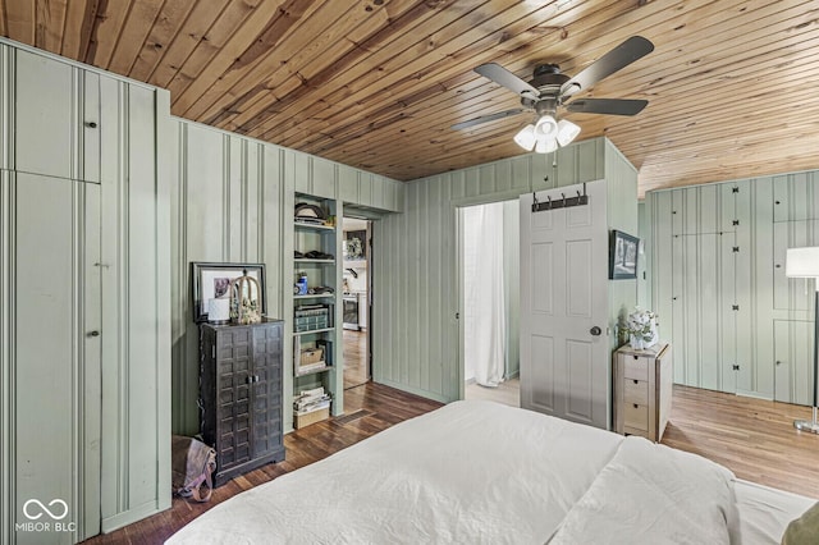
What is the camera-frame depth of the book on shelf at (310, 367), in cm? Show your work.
Edge pixels: (295, 371), (326, 365)
True span parallel to the image plane ≈ 30.9 cm
Apparent span = √((326 - 295)² + (371 - 365)²) = 32 px
Focal length ≈ 370 px
Distance from the camera = focal length × true span / apparent span = 370 × 30.9 / 32 = 357.3 cm
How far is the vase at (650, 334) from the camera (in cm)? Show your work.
Edge pixels: (648, 318), (649, 348)
True span parallel to the image plane ≈ 26.0 cm
Apparent span = √((649 - 648)² + (348 - 318)²) = 30 px
Distance from the camera = focal length × true span / apparent span = 370 × 26.0 / 30 = 320.7 cm
